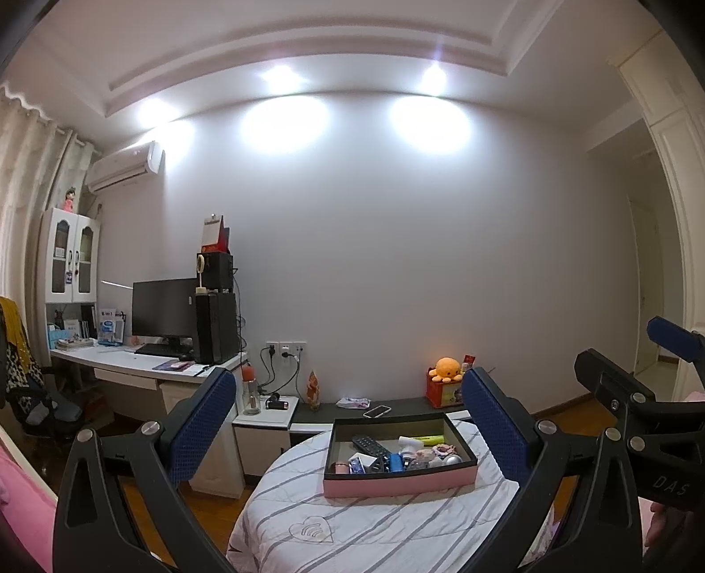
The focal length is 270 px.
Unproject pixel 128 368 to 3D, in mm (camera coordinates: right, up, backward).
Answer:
(-1110, -405, -975)

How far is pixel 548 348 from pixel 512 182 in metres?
1.26

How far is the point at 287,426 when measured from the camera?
116.9 cm

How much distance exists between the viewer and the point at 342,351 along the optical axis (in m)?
1.56

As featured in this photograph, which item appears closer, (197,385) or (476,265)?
(197,385)

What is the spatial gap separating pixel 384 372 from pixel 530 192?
1.71m

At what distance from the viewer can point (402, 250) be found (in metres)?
1.60

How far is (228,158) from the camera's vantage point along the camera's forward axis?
1580 mm

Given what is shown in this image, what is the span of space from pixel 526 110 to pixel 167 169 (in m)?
2.94

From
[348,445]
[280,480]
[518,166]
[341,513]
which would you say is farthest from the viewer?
[518,166]

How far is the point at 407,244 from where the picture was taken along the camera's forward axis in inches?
63.27

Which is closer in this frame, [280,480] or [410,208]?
[280,480]

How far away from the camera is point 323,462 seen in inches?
19.26

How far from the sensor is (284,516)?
1.020ft

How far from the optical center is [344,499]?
0.37m

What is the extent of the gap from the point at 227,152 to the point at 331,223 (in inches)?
36.17

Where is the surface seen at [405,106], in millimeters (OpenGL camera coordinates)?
(388, 1306, -1652)

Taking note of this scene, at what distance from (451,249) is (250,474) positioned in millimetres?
1761

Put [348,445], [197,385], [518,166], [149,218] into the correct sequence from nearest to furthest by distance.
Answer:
[348,445] < [197,385] < [149,218] < [518,166]

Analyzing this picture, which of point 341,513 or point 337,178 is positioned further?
point 337,178

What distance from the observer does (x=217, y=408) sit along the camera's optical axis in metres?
0.09

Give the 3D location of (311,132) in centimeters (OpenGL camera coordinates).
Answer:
(-27.2, 102.9, -161.1)

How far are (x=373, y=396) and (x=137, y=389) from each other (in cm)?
178.4
